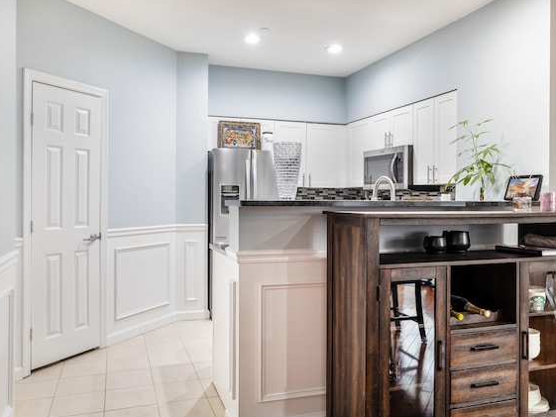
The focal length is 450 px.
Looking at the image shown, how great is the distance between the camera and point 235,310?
90.6 inches

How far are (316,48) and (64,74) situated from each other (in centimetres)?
241

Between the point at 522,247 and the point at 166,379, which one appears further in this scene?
the point at 166,379

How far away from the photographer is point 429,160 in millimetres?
4204

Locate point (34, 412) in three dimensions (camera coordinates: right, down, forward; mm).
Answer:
(-1400, 1173, 2583)

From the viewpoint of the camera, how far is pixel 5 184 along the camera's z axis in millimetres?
2107

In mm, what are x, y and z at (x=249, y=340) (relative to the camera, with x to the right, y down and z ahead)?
(-146, 670, 2299)

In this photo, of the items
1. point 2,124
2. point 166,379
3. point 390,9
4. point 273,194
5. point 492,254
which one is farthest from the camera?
point 273,194

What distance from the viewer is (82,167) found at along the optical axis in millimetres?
3572

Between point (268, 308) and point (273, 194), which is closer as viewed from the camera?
point (268, 308)

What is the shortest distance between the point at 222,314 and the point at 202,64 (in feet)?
10.0

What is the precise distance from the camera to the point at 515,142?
3231 mm

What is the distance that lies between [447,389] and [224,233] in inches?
113

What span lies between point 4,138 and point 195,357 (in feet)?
7.05

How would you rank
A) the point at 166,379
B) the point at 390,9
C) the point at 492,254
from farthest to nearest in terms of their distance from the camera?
the point at 390,9, the point at 166,379, the point at 492,254

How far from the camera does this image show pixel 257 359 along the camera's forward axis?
231 centimetres

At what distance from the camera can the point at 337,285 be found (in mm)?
2286

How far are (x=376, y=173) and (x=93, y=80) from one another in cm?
294

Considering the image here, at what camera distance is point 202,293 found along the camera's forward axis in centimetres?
467

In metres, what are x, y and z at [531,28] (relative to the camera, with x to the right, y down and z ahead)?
(1.73, -1.23, 3.11)

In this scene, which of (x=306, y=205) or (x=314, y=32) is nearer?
(x=306, y=205)

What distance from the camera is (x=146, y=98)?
422cm

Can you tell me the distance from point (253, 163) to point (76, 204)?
5.93 ft
